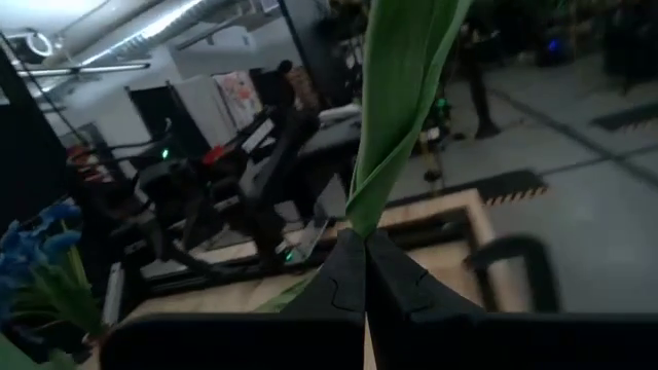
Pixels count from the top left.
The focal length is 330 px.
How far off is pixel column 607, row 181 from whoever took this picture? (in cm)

Pixel column 607, row 181 sits about 203.3 centimeters away.

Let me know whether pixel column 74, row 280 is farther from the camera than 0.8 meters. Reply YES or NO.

NO.

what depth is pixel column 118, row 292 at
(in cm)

Close to 70.6 centimeters.

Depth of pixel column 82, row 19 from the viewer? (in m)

3.437 meters or so.

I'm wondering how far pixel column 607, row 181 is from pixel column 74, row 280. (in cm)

That's roughly 259.5 centimeters.

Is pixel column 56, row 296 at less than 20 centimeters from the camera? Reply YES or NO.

NO.

